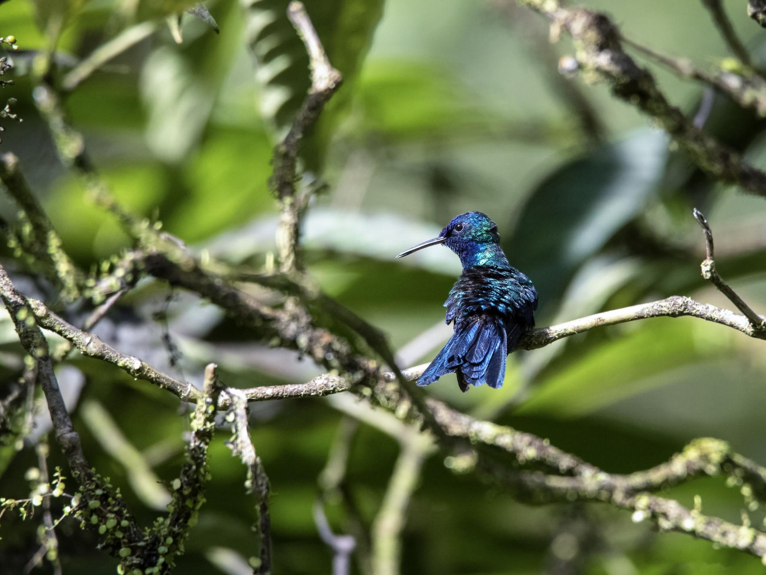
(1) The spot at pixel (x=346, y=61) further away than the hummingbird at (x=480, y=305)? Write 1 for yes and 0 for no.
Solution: 1
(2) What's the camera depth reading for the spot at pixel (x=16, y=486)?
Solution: Around 24.5 inches.
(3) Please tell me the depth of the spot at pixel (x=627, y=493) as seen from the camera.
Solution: It's 23.9 inches away.
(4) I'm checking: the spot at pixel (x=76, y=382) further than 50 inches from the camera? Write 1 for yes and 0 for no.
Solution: 0
